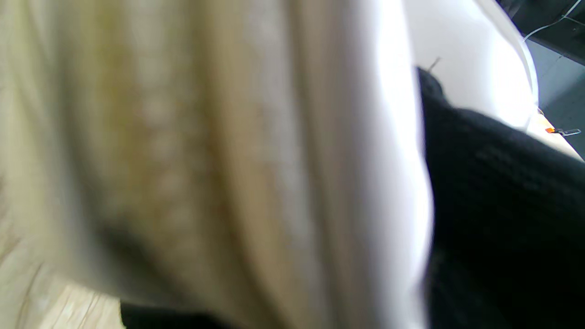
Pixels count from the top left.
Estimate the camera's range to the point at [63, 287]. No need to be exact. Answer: 16 centimetres
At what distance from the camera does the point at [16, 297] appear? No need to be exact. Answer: 12 centimetres
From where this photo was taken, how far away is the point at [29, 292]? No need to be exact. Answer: 13 centimetres
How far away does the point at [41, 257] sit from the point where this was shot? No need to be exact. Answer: 13 centimetres
